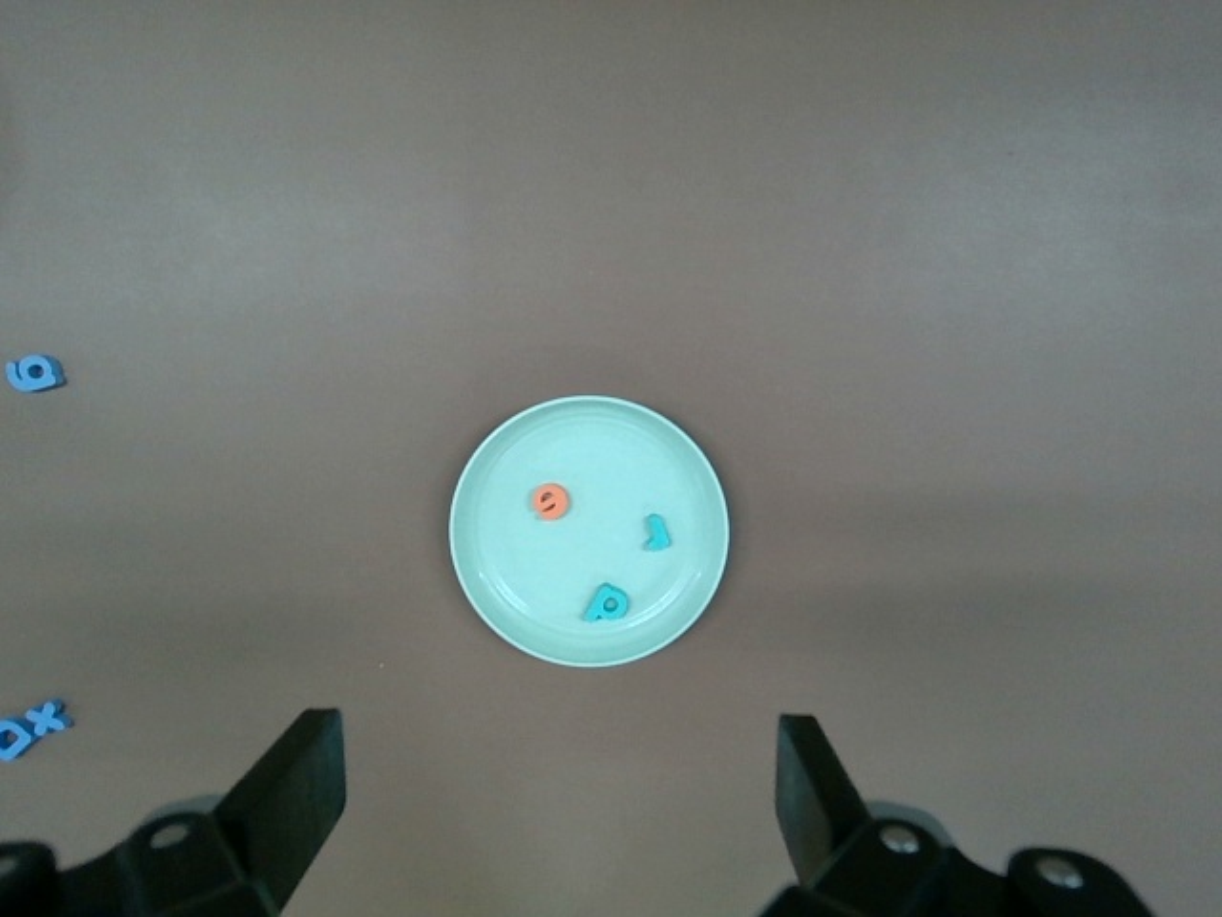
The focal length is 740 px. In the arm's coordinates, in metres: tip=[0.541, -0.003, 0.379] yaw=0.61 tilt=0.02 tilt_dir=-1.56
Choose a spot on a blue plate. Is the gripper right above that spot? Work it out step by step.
Blue plate: at (596, 583)
Spot straight below the gripper: (602, 473)
Offset right in the picture: about -0.005 m
Offset up in the picture: about -0.083 m
Picture right, in the arm's axes = (cos(yaw), sin(yaw)) = (cos(0.61), sin(0.61)) = (0.820, 0.573)
Picture up, in the arm's axes = (-sin(yaw), cos(yaw)) = (-0.573, 0.820)
Move = offset right * picture right + offset up * picture up = -0.005 * (0.820, 0.573) + (-0.083) * (-0.573, 0.820) = (0.043, -0.071) m
New position = tip + move = (0.541, -0.003) + (0.043, -0.071) = (0.584, -0.074) m
Distance to move = sqrt(0.043^2 + (-0.071)^2) = 0.083 m
Lined up (within 0.02 m)? 0.083 >= 0.02, so no
